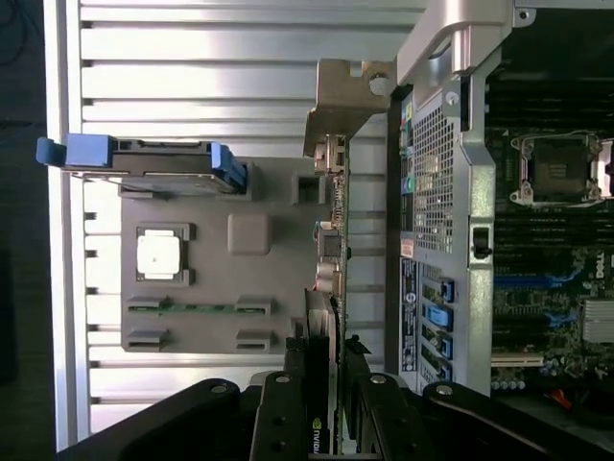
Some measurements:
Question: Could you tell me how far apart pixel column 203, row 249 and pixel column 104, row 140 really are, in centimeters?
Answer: 17.4 cm

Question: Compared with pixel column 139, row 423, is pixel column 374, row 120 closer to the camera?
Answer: No

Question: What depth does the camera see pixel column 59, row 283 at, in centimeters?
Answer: 39.4 cm

